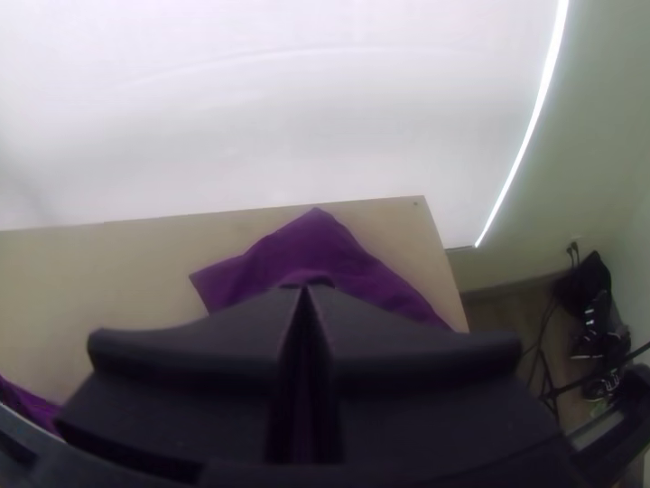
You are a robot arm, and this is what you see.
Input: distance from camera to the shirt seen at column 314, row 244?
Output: Around 41.2 centimetres
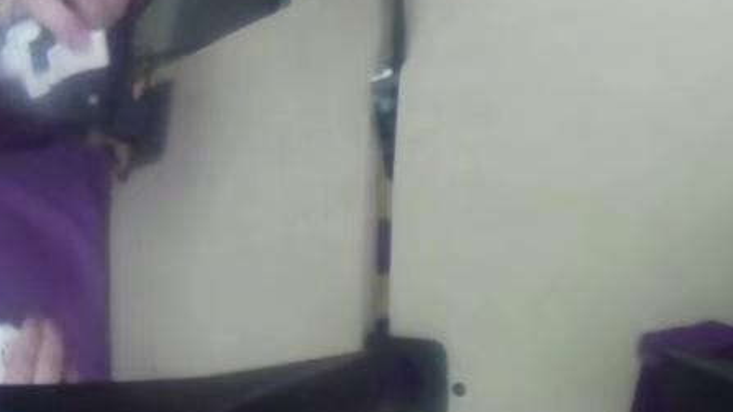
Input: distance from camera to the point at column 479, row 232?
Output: Around 27.2 centimetres
